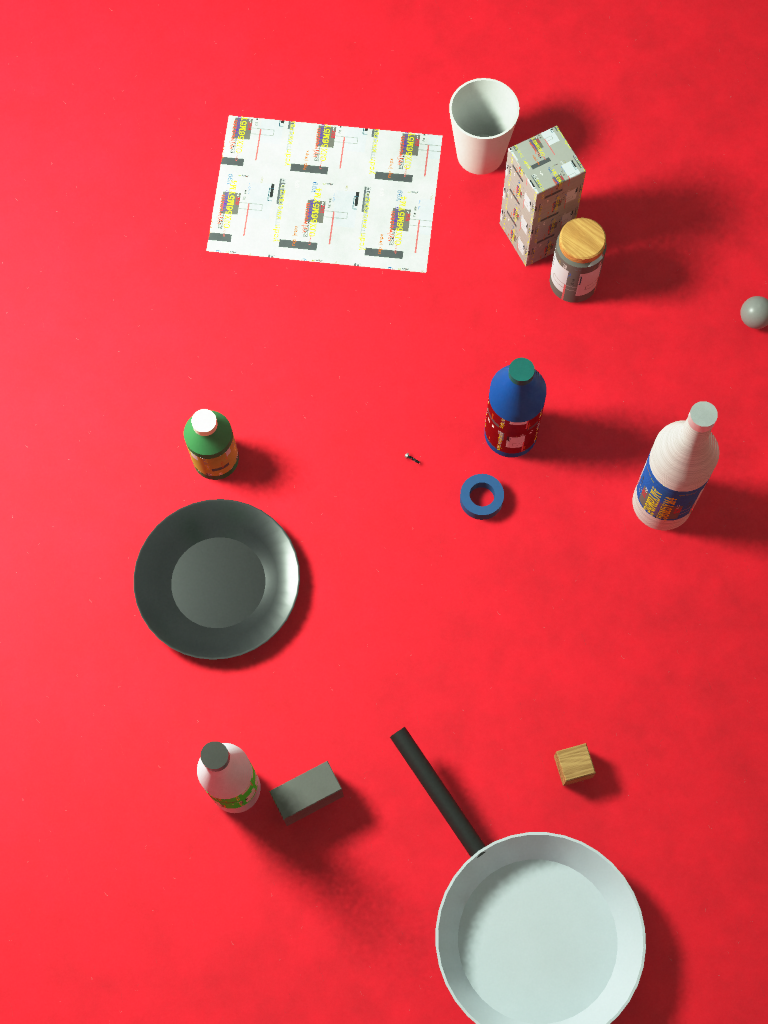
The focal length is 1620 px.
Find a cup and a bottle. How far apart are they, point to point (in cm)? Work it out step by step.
Cup: at (483, 118), depth ≈ 219.7 cm
Bottle: at (211, 444), depth ≈ 198.2 cm
Offset in the image plane ≈ 56.8 cm
Depth offset = 219.7 - 198.2 = 21.5 cm
Distance = √(offset in the image plane² + depth offset²) = √(56.8² + 21.5²) = 60.7 cm
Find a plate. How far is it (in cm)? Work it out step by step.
Position in the image: (216, 579)
Edges: (158, 638), (274, 521)
Size in pixels = √((274 - 158)² + (638 - 521)²) = 165 px
True size ≈ 20.5 cm
Depth = focal length · true size / size in pixels = 1620 · 20.5 / 165 = 201.3 cm
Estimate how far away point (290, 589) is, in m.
2.010
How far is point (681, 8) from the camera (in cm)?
229.1
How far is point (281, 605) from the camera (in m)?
2.007
